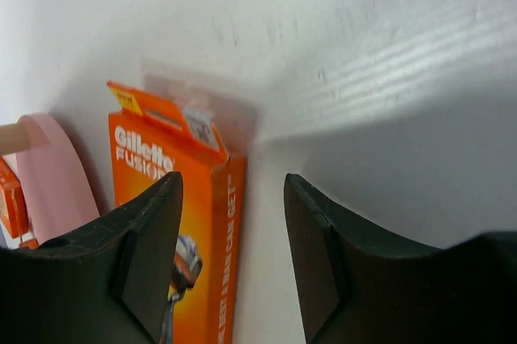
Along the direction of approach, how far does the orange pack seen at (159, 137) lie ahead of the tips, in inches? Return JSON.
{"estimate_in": 1.5}

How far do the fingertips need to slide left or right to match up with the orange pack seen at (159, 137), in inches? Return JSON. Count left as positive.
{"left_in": 1.5}

